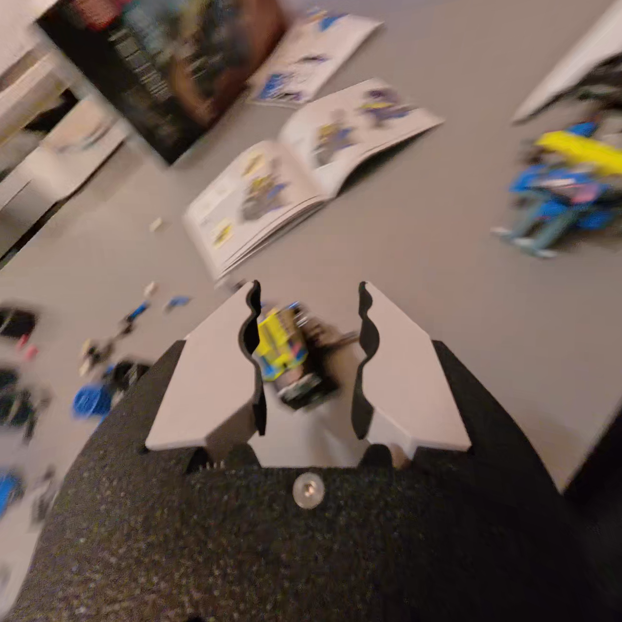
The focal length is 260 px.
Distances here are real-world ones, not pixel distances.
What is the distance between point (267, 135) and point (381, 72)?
14.2 centimetres

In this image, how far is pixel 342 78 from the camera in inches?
11.76

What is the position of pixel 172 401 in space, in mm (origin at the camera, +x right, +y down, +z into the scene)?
(-38, 25, 71)

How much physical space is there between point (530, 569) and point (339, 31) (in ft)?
1.52

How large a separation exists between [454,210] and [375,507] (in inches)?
9.30

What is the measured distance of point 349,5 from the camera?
1.103 ft

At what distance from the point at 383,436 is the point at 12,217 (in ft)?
1.88

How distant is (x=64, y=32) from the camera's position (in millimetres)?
210

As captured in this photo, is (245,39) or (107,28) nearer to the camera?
(107,28)

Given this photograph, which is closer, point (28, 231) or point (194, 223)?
point (194, 223)

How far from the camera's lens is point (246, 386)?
7.6 centimetres

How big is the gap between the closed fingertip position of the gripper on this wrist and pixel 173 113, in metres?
0.30

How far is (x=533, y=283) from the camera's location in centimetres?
18.8

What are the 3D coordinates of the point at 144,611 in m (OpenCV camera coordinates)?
(-0.024, 0.043, 0.037)

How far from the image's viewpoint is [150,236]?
0.978 feet

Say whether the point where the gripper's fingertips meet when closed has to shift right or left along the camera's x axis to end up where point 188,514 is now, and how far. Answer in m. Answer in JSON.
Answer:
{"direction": "left", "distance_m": 0.022}

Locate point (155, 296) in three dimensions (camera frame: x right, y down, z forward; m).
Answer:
(-0.161, -0.015, 0.270)

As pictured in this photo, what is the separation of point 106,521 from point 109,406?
0.807 ft

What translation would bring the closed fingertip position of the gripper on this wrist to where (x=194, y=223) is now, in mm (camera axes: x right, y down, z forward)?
(-127, -81, 132)

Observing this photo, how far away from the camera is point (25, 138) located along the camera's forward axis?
0.36 metres

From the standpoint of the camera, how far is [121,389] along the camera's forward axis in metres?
0.23

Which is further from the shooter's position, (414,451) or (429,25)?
(429,25)

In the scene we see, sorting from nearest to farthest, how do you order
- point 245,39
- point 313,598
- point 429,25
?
1. point 313,598
2. point 429,25
3. point 245,39

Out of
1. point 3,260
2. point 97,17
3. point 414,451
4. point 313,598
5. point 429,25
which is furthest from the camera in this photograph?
point 3,260

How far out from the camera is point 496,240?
203 mm

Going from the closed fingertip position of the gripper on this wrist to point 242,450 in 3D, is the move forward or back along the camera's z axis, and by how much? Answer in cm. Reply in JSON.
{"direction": "back", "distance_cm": 9.3}

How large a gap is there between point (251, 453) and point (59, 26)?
0.35 m
